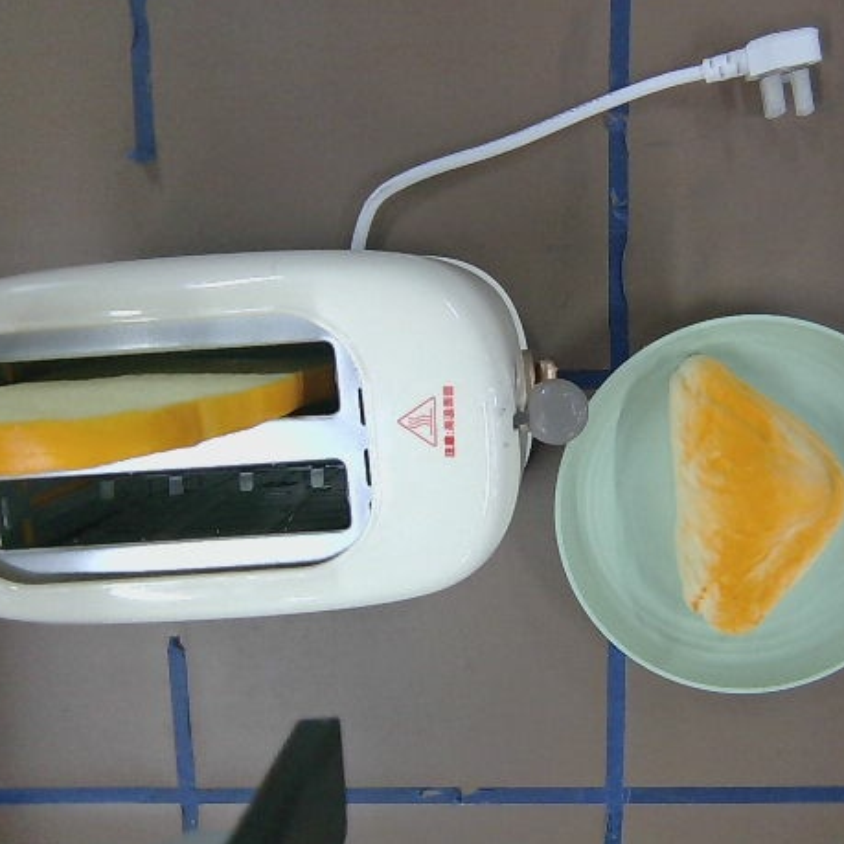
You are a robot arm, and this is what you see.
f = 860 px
(1) Starting your eye at the toaster at pixel 368,497 in the image and moving it to the small grey knob at pixel 556,409, does your gaze move right or left?
Solution: right
(2) After a horizontal mirror of the image, is the toaster at pixel 368,497 found to the right or left of the small grey knob at pixel 556,409?
Solution: right
